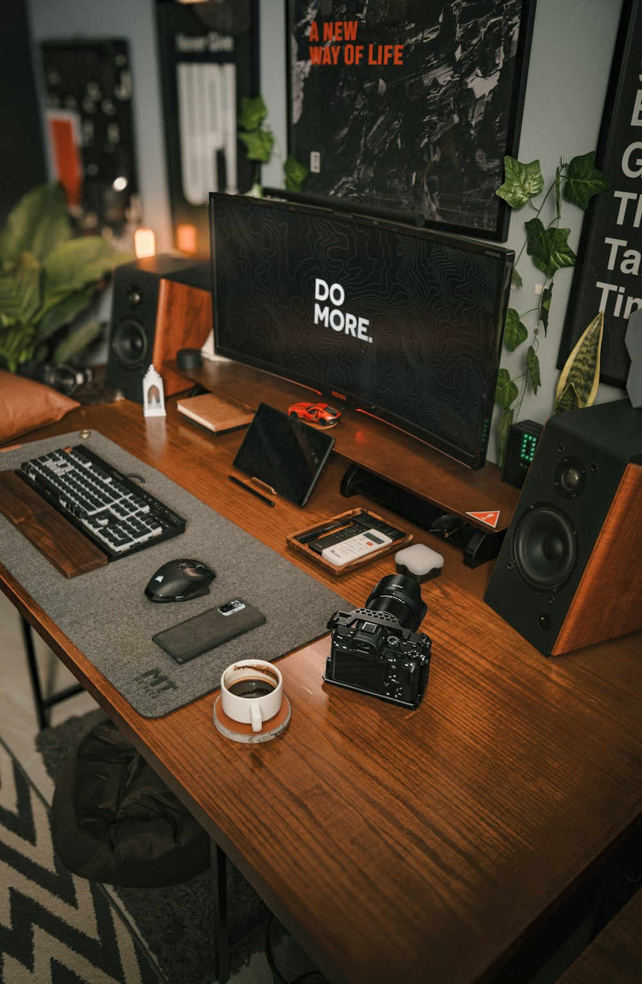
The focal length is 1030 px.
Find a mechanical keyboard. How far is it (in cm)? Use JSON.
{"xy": [100, 500], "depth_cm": 183.2}
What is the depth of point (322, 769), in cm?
135.2
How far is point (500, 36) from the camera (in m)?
1.793
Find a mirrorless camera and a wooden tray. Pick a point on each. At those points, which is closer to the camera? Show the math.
Mirrorless camera: pixel (382, 645), depth ≈ 143.5 cm
Wooden tray: pixel (350, 563), depth ≈ 168.9 cm
Compare the depths: 143.5 < 168.9
Answer: mirrorless camera
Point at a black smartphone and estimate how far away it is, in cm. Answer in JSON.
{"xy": [208, 630], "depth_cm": 153.6}
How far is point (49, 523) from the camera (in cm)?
178.7
